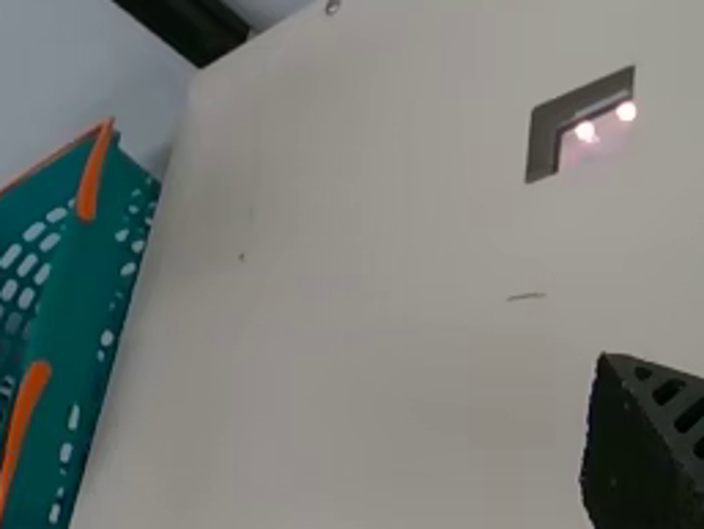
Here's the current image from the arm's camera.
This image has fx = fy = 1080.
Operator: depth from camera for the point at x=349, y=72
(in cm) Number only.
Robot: 76.0
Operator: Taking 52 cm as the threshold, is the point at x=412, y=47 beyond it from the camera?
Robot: yes
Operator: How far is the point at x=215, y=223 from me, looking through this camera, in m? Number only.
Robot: 0.792
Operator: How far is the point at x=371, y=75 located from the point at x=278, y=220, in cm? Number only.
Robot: 11.4
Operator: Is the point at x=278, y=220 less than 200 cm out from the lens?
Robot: yes
